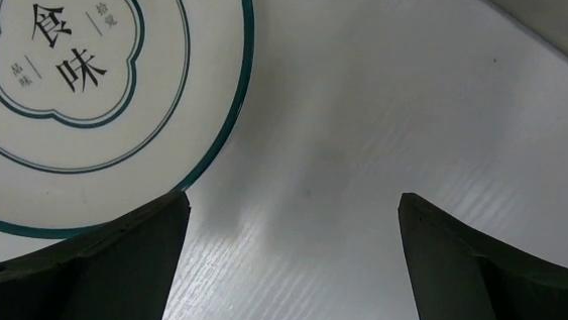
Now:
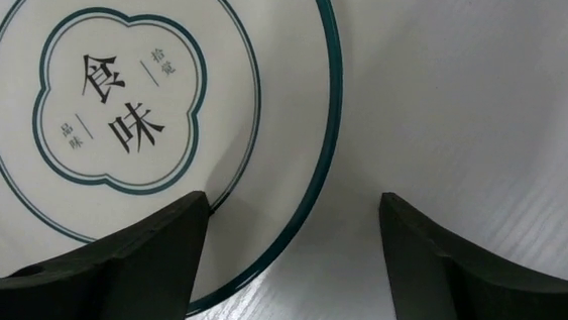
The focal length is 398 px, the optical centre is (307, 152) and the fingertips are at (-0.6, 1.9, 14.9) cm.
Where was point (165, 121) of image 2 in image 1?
[107, 66]
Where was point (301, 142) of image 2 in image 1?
[221, 87]
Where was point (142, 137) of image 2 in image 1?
[87, 79]
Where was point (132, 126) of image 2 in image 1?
[78, 69]
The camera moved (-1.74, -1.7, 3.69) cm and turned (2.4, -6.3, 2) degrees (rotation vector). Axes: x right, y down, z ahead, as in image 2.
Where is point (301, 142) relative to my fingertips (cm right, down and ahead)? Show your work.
In image 1: (221, 87)
Lens distortion: small
Corrected for the turn = (221, 87) rotated by (-2.4, 6.3, -2) degrees = (264, 107)
Disparity in x = 264 − 301 = -37 px
Pixels from centre = 264 − 307 = -43 px
Depth = (focal length × move right − pixels from centre × move ahead) / disparity = (398 × (-1.74) − (-43) × 3.69) / (-37) = (-692.52 − (-158.67)) / (-37) = -533.85 / (-37) = 14.4 cm
Right of the camera = (x − centre x) × depth / focal length = (301 − 307) × 14.4 / 398 = -0.2 cm
Down from the camera = (y − centre y) × depth / focal length = (142 − 152) × 14.4 / 398 = -0.4 cm
Offset = (right, down, depth) − fingertips = (-0.2, -0.4, 14.4) − (-0.6, 1.9, 14.9) = (0.4, -2.3, -0.5) cm
If I closed now, would that point be between the fingertips? no
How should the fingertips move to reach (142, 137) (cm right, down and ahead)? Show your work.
In image 1: (87, 79)
Lens distortion: small
Corrected for the turn = (87, 79) rotated by (-2.4, 6.3, -2) degrees = (140, 106)
Disparity in y = 106 − 137 = -31 px
Pixels from centre = 106 − 152 = -46 px
Depth = (focal length × move down − pixels from centre × move ahead) / disparity = (398 × (-1.7) − (-46) × 3.69) / (-31) = (-676.6 − (-169.74)) / (-31) = -506.86 / (-31) = 16.4 cm
Right of the camera = (x − centre x) × depth / focal length = (142 − 307) × 16.4 / 398 = -6.8 cm
Down from the camera = (y − centre y) × depth / focal length = (137 − 152) × 16.4 / 398 = -0.6 cm
Offset = (right, down, depth) − fingertips = (-6.8, -0.6, 16.4) − (-0.6, 1.9, 14.9) = (-6.2, -2.5, 1.5) cm
If I closed now, would that point be between the fingertips? no
